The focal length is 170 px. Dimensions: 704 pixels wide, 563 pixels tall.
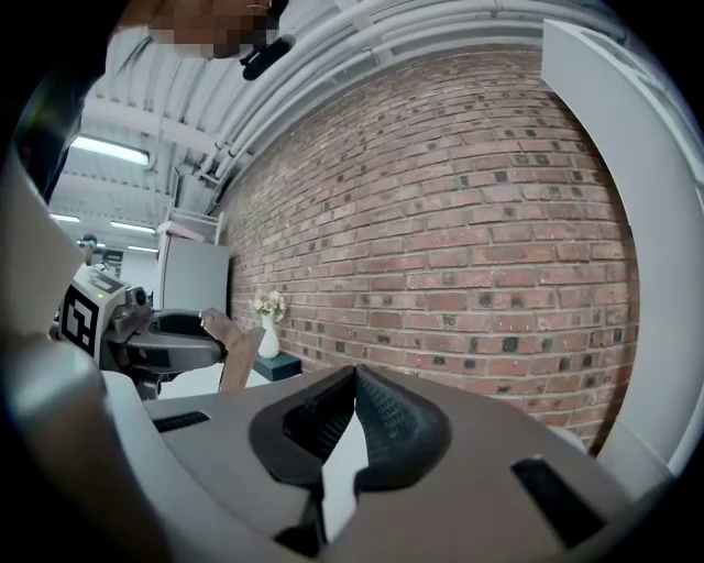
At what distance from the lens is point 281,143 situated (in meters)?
1.132

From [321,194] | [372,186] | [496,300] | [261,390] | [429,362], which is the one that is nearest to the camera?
[261,390]

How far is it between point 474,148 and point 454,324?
23.05 inches

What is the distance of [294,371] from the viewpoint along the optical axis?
27.53 inches

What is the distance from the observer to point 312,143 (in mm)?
857

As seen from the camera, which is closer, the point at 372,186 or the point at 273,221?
the point at 372,186

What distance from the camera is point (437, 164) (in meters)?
0.470

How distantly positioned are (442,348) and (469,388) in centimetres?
14.9

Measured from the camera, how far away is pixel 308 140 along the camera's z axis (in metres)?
0.892

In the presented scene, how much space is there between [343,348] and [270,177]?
4.455ft

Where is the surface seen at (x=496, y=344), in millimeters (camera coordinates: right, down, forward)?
(380, 167, 356)

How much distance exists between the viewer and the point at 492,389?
0.342m

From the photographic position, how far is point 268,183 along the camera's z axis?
110.7 cm

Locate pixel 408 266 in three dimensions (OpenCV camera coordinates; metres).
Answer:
(0.165, -0.052, 0.506)

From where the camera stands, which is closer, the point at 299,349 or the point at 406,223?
the point at 406,223

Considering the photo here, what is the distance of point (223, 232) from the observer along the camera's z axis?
167.1 cm

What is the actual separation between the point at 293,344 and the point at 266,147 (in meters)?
1.883

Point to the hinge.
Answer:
(238, 354)
